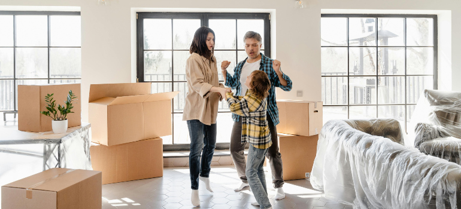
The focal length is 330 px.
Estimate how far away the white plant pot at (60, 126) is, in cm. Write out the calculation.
Edges: (51, 126), (67, 126)
True size ~ 9.9 cm
Size in pixels = 67 - 51 = 16 px
Distance from the camera = focal length * true size / size in pixels = 330 * 9.9 / 16 = 204.2 cm
